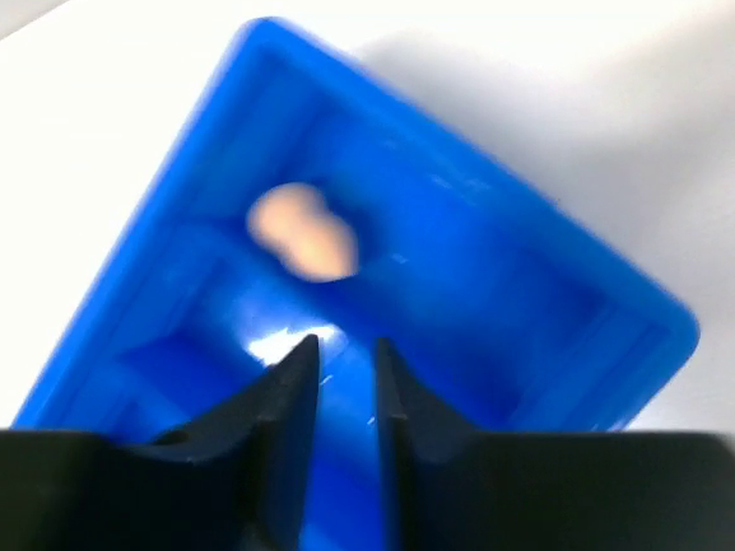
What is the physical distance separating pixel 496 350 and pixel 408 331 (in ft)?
0.15

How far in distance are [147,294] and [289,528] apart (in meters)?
0.17

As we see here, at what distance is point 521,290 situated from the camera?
0.25 m

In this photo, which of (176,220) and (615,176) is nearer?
(176,220)

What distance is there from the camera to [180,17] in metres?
0.29

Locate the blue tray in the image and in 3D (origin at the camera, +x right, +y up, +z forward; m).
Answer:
(641, 314), at (0.097, -0.014, 0.176)

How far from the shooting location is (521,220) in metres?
0.18

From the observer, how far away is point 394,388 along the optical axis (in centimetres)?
9.9

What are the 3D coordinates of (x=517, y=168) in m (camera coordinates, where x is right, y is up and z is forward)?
(0.076, 0.054, 0.255)

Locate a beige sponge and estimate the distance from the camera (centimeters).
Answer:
(303,232), 23.8 centimeters

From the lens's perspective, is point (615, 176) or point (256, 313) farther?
point (256, 313)

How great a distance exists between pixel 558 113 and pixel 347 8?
124 mm

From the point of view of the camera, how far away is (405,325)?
0.27 m

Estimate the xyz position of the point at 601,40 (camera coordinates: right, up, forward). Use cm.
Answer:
(11.4, 11.4, 24.2)

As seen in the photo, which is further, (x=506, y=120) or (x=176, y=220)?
(x=506, y=120)

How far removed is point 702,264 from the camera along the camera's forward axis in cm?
24.1

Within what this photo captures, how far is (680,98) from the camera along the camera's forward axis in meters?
0.24

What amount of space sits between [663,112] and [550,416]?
156 millimetres

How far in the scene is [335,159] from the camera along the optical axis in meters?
0.27
